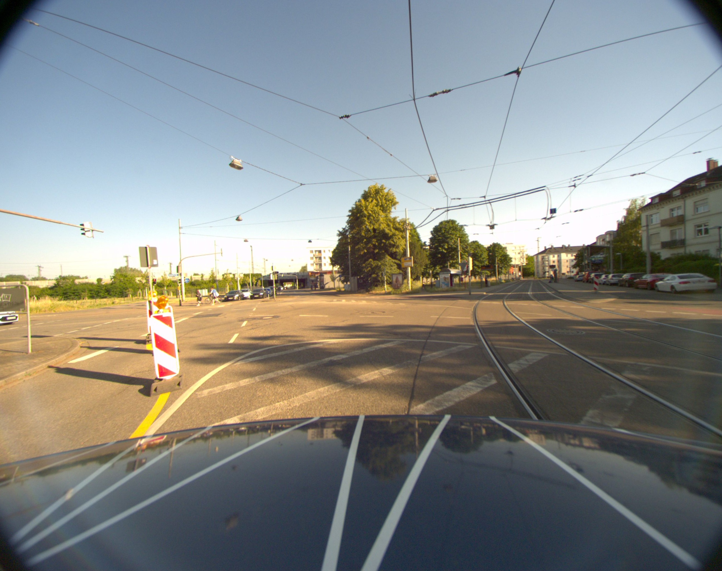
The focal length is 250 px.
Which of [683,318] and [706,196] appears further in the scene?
[706,196]

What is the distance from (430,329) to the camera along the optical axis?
27.1 ft

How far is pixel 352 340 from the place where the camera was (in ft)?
23.5

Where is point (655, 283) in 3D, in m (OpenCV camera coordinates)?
(23.30, -0.35, 20.16)

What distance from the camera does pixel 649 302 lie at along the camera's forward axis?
517 inches

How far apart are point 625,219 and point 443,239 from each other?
36.9 m

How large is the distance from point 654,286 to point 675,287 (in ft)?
10.8

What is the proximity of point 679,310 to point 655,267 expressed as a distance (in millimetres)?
27504

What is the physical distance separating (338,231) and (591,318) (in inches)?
1317

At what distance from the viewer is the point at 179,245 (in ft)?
106

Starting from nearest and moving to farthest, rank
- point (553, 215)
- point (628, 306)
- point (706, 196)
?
1. point (628, 306)
2. point (553, 215)
3. point (706, 196)

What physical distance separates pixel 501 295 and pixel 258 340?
70.2 feet

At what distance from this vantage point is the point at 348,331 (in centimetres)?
862

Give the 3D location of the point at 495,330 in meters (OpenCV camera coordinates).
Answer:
(4.16, 1.32, 7.91)

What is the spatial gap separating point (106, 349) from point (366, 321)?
27.9ft

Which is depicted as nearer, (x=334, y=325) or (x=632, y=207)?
(x=334, y=325)

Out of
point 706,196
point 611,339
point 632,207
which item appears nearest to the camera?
point 611,339

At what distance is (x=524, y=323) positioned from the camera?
899 centimetres

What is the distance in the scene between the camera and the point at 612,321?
331 inches

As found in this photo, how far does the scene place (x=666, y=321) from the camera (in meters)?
8.08

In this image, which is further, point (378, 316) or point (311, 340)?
point (378, 316)

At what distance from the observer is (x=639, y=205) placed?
51731mm

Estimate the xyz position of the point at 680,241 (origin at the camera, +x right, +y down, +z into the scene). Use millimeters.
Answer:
(50092, -7354, 39954)
